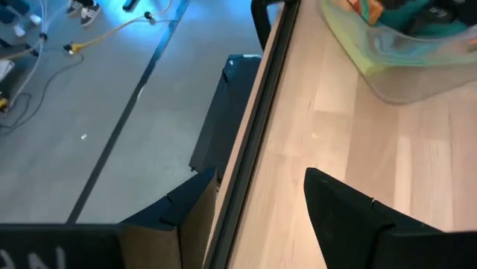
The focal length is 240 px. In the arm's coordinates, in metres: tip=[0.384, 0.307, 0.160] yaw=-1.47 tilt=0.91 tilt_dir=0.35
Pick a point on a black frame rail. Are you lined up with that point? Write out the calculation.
Black frame rail: at (220, 247)
Going straight down, the gripper lands at: (300, 233)
Error right in the image ~ -0.082 m
Error up in the image ~ -0.012 m
Image right, in the arm's axes = (cos(yaw), sin(yaw)) = (cos(-1.47), sin(-1.47)) = (0.101, -0.995)
Image up, in the arm's axes = (-sin(yaw), cos(yaw)) = (0.995, 0.101)
Move = error right * image right + error up * image up = -0.082 * (0.101, -0.995) + (-0.012) * (0.995, 0.101) = (-0.020, 0.080) m
New position = tip + move = (0.384, 0.307) + (-0.020, 0.080) = (0.364, 0.387) m
Distance to move = sqrt((-0.020)**2 + 0.080**2) = 0.082 m
Lined up (within 0.02 m)? 0.082 >= 0.02, so no
